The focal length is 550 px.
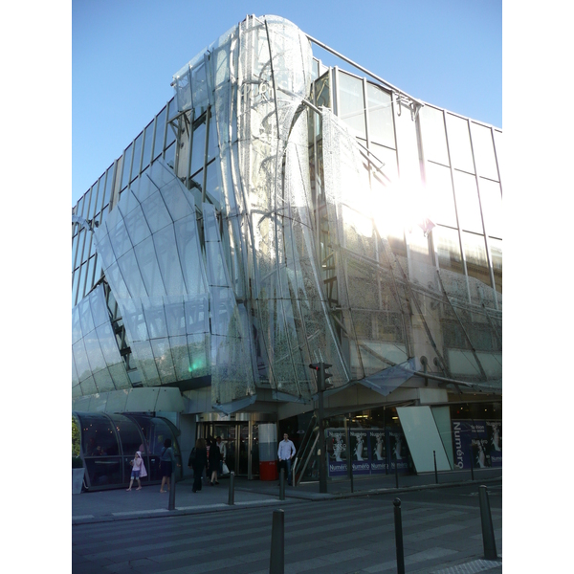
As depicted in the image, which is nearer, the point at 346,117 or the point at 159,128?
the point at 346,117

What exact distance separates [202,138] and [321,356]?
15.2 metres

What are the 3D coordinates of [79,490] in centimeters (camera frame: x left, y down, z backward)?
(671, 659, -1794)

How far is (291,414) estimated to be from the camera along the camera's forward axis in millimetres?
24344

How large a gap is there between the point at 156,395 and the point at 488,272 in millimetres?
19654

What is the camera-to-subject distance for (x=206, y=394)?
25812mm

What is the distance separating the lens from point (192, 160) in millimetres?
30859

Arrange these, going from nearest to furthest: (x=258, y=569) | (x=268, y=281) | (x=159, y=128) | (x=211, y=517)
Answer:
(x=258, y=569) → (x=211, y=517) → (x=268, y=281) → (x=159, y=128)

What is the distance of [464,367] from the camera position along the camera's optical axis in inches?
1073

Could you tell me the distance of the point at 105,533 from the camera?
32.9ft

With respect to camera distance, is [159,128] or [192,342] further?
[159,128]

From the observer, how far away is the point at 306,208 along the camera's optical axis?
78.8 ft

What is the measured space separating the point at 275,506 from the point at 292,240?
11.4 m

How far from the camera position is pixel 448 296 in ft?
92.3

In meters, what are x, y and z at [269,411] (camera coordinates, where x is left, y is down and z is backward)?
(0.79, 5.58, -24.73)

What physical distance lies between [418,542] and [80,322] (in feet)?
113

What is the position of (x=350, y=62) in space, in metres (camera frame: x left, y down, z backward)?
(-3.40, -11.99, -29.58)

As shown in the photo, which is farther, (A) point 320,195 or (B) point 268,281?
(A) point 320,195

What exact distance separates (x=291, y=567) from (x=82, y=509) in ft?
28.7

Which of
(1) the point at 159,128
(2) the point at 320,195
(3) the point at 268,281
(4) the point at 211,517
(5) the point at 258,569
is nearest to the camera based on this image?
(5) the point at 258,569

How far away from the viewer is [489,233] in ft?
107

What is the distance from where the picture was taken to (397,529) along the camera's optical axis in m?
6.18

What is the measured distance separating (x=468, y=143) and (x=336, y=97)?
35.4 ft
